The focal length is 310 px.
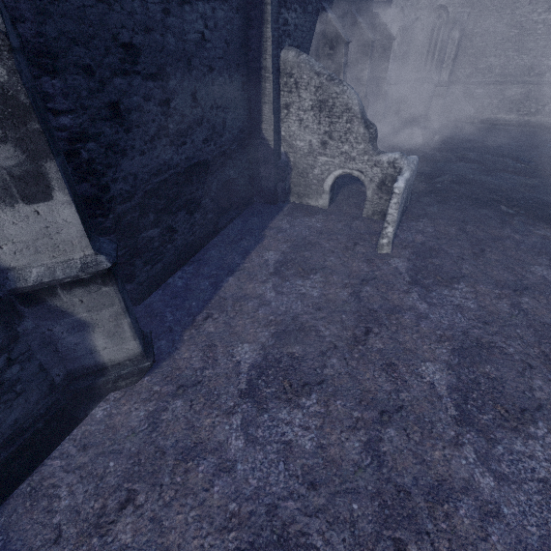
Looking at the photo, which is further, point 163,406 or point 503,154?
point 503,154

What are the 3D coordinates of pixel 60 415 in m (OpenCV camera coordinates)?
(-3.32, 2.14, 4.78)

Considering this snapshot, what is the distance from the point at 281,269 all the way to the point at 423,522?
542 cm

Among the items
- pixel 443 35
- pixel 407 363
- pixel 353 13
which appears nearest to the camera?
pixel 407 363

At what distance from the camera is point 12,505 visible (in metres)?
4.05

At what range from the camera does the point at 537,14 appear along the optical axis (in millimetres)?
16249

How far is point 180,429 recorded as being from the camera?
4790 mm

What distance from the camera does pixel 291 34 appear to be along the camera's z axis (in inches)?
358

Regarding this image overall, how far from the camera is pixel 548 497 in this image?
409 centimetres

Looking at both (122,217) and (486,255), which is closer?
(122,217)

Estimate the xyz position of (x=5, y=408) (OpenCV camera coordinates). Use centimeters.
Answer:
(-362, 177, 412)

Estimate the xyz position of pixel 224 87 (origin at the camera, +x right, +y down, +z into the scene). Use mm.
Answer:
(-1348, -4975, 7907)

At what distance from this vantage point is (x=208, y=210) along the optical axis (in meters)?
8.65

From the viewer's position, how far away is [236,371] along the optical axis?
18.4 feet

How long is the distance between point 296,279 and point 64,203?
514cm

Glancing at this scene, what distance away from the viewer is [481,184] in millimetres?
12201

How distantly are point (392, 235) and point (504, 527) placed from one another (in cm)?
608

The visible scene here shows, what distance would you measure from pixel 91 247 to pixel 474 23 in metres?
24.3

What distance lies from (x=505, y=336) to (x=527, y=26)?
67.0 ft

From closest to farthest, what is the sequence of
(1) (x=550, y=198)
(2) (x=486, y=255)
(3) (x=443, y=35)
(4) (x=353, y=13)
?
(2) (x=486, y=255) → (1) (x=550, y=198) → (4) (x=353, y=13) → (3) (x=443, y=35)

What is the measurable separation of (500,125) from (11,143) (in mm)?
24742

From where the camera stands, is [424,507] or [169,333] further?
[169,333]

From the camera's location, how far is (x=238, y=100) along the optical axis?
8.65 m
